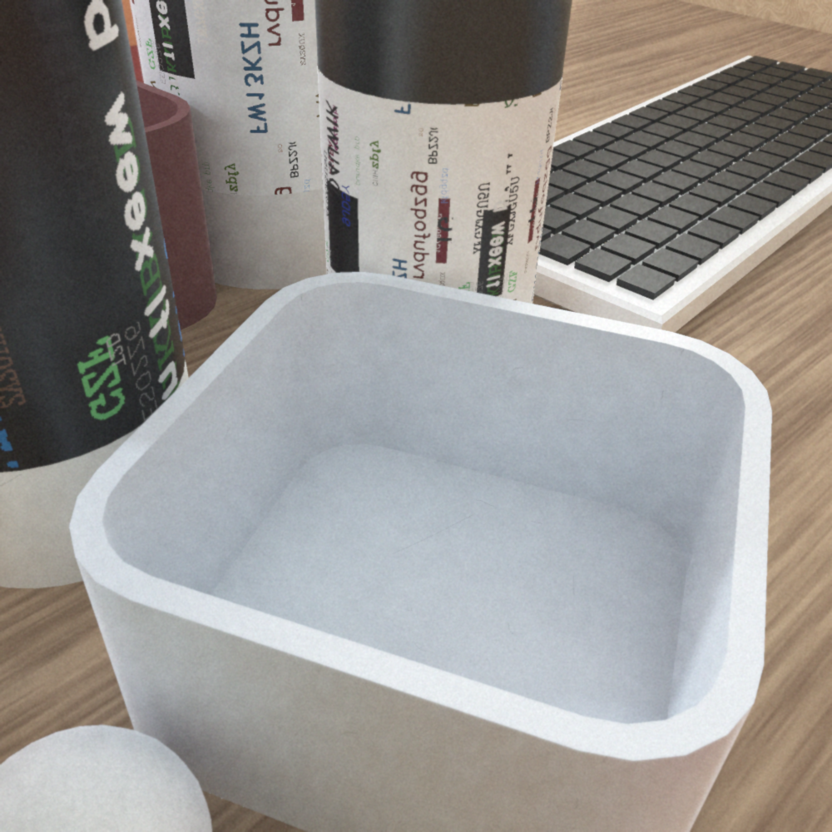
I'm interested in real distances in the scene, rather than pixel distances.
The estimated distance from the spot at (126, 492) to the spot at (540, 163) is 0.133 m.
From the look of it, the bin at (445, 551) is 0.222 m from the camera.
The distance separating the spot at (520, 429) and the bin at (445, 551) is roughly 0.040 m.
